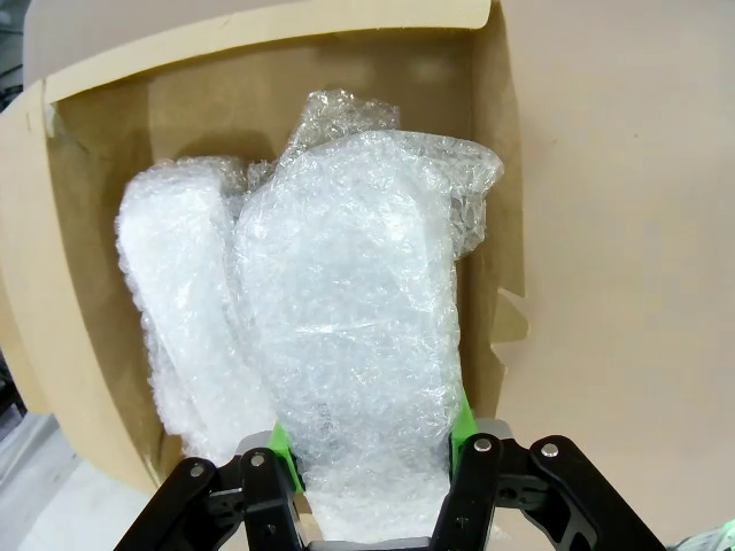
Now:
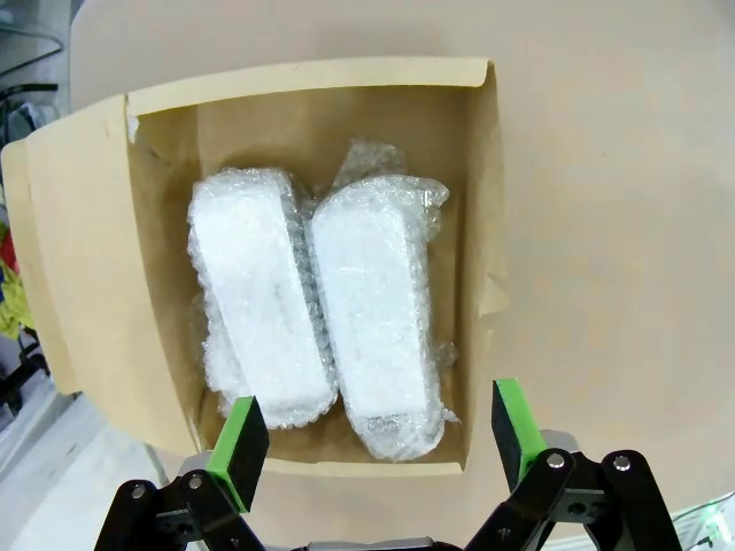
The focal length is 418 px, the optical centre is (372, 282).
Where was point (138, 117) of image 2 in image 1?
[53, 105]
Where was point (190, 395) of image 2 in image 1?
[146, 430]
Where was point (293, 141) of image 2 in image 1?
[256, 125]
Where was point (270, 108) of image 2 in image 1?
[228, 86]
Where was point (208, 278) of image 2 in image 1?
[142, 301]
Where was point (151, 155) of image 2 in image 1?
[80, 150]
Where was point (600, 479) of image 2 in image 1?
on the gripper
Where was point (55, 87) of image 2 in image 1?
hidden
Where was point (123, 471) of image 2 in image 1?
hidden
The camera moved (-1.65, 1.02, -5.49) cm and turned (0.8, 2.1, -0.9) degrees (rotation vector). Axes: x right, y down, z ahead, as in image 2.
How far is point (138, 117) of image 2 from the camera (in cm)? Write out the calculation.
In image 1: (53, 105)
Lens distortion: too large to triangulate
Depth: about 18.2 cm
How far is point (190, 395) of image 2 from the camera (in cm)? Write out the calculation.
In image 1: (146, 430)
Lens distortion: too large to triangulate
Depth: about 25.2 cm
